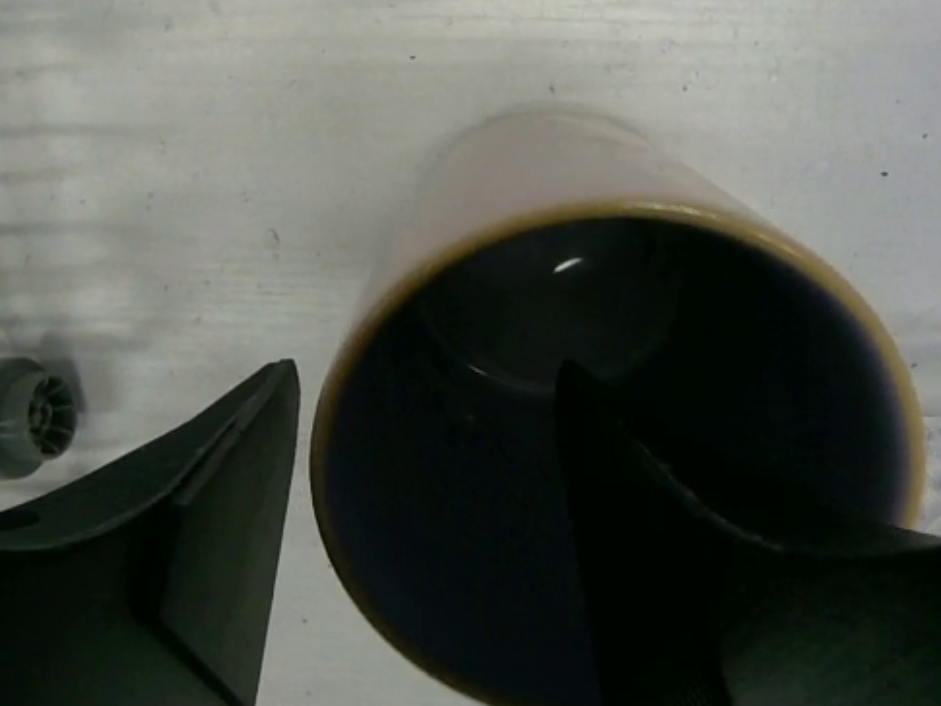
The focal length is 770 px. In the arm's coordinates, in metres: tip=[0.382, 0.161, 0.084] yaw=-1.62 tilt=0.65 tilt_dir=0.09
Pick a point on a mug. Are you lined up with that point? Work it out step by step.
Mug: pixel (553, 243)
Spot straight below the gripper: (447, 282)
Offset right in the image ≈ 0.028 m
Offset up in the image ≈ 0.011 m
Image right, in the arm's axes = (cos(yaw), sin(yaw)) = (cos(-1.62), sin(-1.62)) = (-0.049, -0.999)
Image up, in the arm's axes = (-sin(yaw), cos(yaw)) = (0.999, -0.049)
Move = offset right · image right + offset up · image up = 0.028 · (-0.049, -0.999) + 0.011 · (0.999, -0.049) = (0.010, -0.029) m
Target = tip + move = (0.382, 0.161) + (0.010, -0.029) = (0.392, 0.132) m
Distance to move = √(0.010² + (-0.029)²) = 0.031 m
Lined up (within 0.02 m)? 0.031 ≥ 0.02, so no
